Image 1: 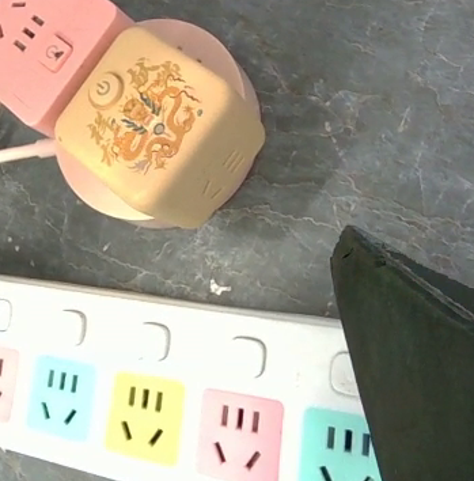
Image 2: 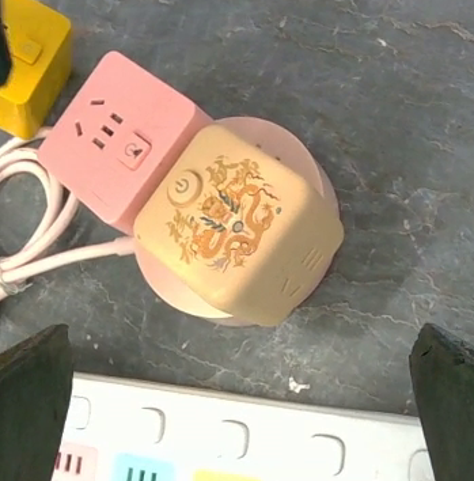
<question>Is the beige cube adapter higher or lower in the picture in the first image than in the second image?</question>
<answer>Higher.</answer>
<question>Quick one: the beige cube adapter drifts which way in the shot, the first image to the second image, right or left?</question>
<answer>Right.</answer>
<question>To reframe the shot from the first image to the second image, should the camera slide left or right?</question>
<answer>Left.</answer>
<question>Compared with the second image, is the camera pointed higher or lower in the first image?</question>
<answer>Lower.</answer>
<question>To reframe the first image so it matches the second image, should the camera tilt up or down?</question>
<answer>Up.</answer>
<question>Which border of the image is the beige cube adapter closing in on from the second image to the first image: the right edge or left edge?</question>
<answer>Left edge.</answer>
